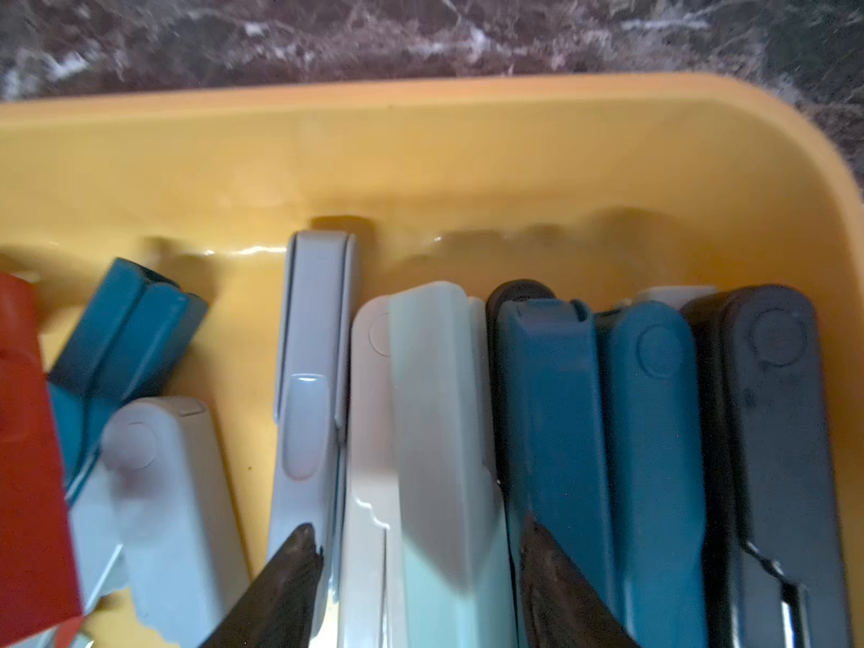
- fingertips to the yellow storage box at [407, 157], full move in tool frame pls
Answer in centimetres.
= left 0.4, up 8.2, forward 8.0
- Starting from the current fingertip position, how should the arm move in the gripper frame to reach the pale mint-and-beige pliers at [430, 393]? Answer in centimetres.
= right 0.4, up 1.7, forward 3.7
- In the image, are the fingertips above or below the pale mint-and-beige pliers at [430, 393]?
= below
